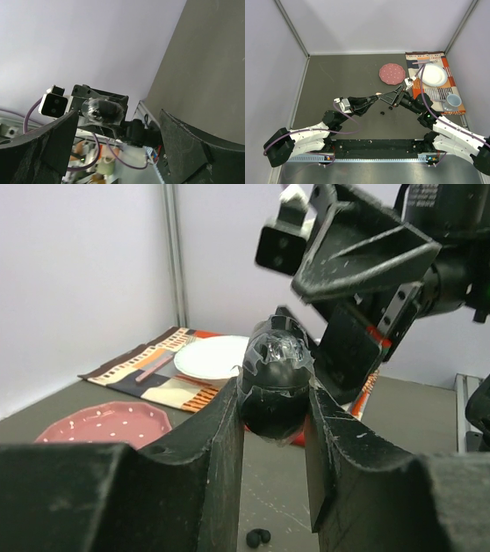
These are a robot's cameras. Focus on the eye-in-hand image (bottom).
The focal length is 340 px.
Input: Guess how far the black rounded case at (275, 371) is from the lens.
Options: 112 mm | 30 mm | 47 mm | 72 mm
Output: 112 mm
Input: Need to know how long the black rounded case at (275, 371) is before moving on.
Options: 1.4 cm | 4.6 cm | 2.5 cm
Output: 4.6 cm
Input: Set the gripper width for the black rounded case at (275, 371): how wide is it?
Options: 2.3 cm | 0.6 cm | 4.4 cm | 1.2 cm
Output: 2.3 cm
